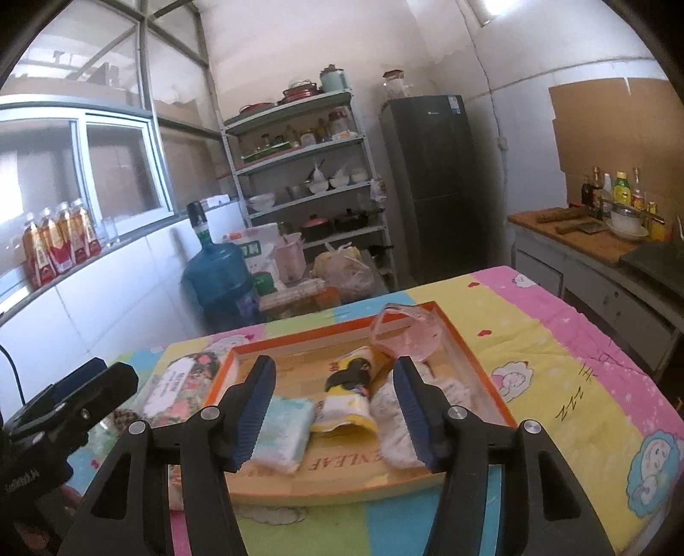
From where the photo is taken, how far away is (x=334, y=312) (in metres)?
0.456

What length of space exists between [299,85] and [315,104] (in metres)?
0.210

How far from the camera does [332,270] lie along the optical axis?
112.6 centimetres

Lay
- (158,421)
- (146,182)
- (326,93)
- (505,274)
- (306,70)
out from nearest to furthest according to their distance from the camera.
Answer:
(158,421) < (505,274) < (146,182) < (326,93) < (306,70)

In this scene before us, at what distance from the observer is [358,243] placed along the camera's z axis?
205.7 centimetres

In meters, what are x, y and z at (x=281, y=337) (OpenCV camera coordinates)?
(-0.077, 0.063, 0.358)

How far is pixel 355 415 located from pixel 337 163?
2.100 metres

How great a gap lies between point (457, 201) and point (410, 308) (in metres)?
1.702

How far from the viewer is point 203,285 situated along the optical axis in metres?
0.974

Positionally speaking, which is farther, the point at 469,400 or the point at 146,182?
the point at 146,182

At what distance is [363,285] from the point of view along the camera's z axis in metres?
1.068

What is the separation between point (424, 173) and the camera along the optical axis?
157.1 centimetres

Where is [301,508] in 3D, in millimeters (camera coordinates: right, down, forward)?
(-29, 177, 161)

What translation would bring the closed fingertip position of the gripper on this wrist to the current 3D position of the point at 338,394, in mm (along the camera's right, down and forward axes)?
(1, 57, 99)

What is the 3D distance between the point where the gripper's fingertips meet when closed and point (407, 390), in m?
0.045

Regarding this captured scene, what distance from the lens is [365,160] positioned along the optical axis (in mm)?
1870

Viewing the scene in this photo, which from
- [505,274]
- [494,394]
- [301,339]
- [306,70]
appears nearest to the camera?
[494,394]

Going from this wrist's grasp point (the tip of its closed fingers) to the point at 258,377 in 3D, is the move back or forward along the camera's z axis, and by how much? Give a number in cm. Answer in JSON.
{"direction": "back", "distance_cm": 3.0}

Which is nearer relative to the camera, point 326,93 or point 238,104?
point 326,93

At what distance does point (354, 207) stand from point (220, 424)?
2.182m

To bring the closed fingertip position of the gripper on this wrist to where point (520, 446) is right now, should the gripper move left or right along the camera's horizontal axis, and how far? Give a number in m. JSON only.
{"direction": "right", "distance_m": 0.054}

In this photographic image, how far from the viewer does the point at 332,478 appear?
183 mm

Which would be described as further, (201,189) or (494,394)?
(201,189)

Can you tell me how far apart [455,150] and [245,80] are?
1.869 m

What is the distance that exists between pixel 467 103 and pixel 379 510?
7.742ft

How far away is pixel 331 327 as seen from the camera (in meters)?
0.352

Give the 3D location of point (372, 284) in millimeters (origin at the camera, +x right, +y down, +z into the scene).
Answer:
(150, -33, 1084)
